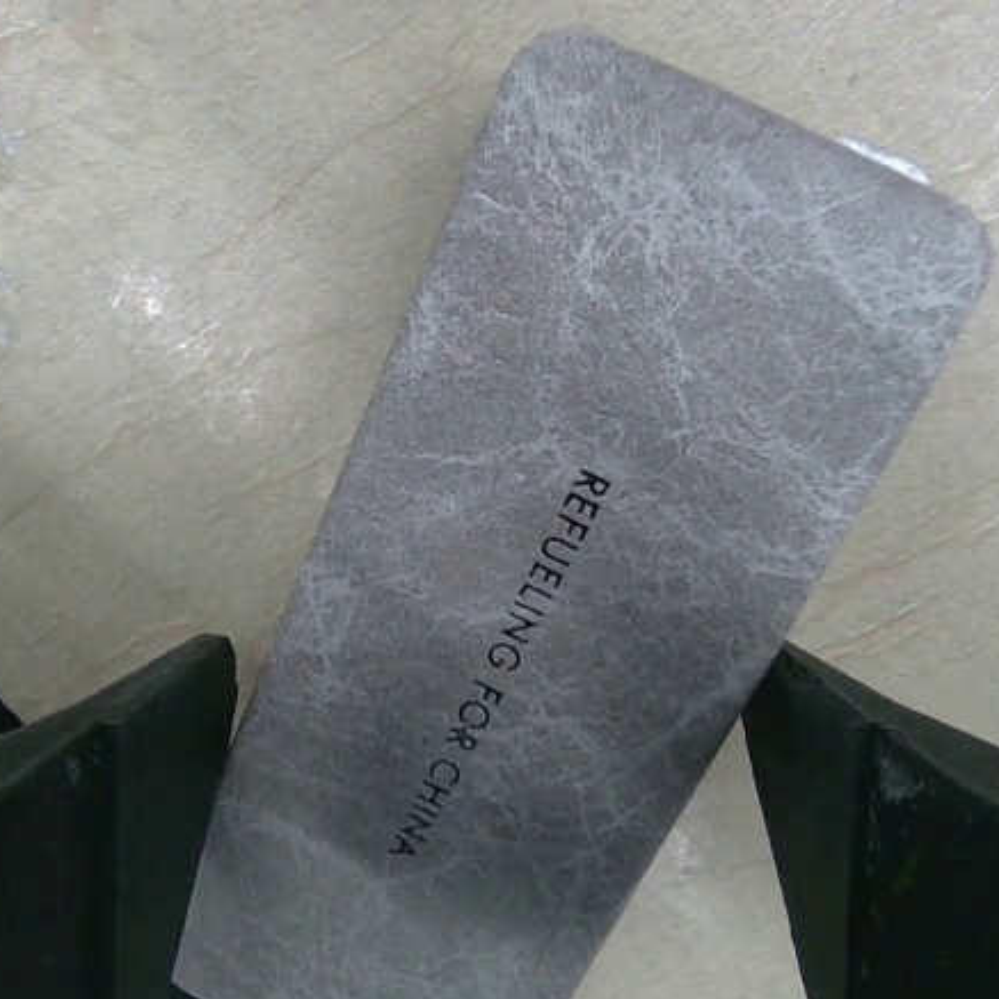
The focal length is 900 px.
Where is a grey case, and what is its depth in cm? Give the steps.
Location: (689, 314)
Edge pixels: (338, 484), (753, 687)
Apparent size = sqrt((753 - 338)^2 + (687 - 484)^2) = 462 px
Physical size: about 6.4 cm
Depth = focal length * physical size / apparent size = 900 * 6.4 / 462 = 12.5 cm
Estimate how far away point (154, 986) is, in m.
0.114
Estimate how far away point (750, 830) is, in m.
0.166
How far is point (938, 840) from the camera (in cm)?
8.4
